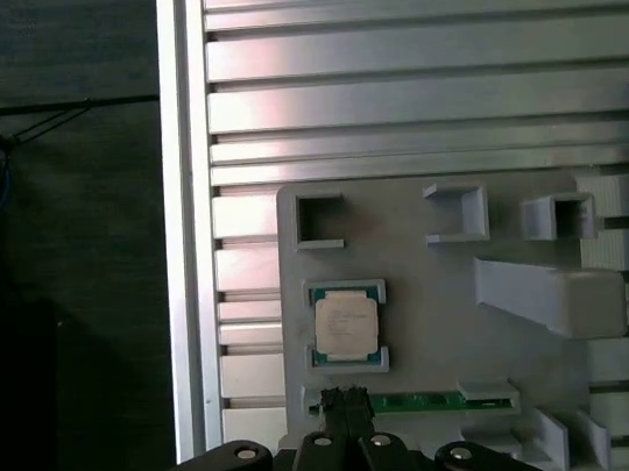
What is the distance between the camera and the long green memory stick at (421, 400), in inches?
12.7 inches.
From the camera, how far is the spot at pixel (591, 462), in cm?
Estimated at 29.6 centimeters.
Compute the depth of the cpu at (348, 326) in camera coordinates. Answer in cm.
Somewhere near 32.1 centimeters.
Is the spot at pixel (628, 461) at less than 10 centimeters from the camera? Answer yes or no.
no
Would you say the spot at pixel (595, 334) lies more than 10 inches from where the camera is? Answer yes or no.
no
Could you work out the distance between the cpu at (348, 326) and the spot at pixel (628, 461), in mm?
Somewhere around 226 millimeters.
